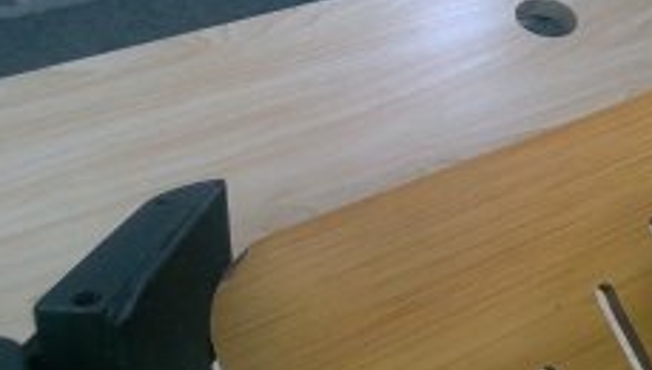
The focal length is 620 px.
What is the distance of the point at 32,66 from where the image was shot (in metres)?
1.341

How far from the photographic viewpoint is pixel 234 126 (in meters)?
0.414

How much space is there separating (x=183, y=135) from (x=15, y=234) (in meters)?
0.110

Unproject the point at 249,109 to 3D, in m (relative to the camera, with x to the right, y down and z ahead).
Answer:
(-0.050, -0.051, 0.422)

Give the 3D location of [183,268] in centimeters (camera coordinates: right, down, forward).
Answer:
(-1.7, 1.0, 8.0)

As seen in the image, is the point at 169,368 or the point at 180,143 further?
the point at 180,143

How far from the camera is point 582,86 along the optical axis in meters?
0.423

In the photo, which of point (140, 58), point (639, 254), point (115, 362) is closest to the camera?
point (115, 362)

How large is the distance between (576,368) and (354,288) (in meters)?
0.033

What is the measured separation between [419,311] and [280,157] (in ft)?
1.031

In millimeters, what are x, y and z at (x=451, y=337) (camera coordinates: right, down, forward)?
(18, 21, 85)

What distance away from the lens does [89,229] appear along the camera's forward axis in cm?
37.1

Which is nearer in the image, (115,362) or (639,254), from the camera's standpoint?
(115,362)

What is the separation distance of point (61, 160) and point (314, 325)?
0.356m

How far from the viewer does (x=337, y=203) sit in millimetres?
372

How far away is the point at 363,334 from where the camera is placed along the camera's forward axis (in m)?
0.085

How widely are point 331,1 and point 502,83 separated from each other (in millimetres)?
154

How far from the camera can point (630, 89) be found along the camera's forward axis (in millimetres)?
420

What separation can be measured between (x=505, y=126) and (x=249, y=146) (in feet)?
0.555

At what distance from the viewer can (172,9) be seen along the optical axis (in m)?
1.434

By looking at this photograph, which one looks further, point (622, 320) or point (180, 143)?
point (180, 143)

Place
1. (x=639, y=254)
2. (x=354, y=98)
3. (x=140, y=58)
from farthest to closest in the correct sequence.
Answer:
(x=140, y=58) → (x=354, y=98) → (x=639, y=254)

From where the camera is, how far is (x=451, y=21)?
47.1cm
